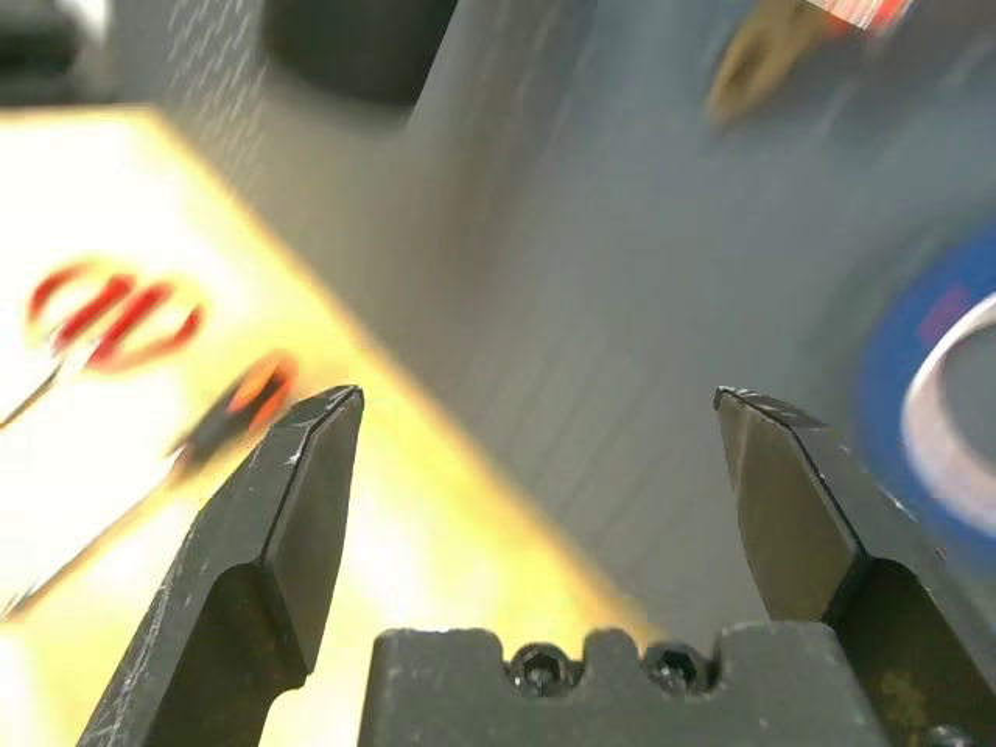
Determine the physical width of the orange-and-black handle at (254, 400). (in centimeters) 2.8
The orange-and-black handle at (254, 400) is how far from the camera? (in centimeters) 35.2
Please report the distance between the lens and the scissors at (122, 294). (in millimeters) 395
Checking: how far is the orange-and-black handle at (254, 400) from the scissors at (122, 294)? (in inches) 5.1
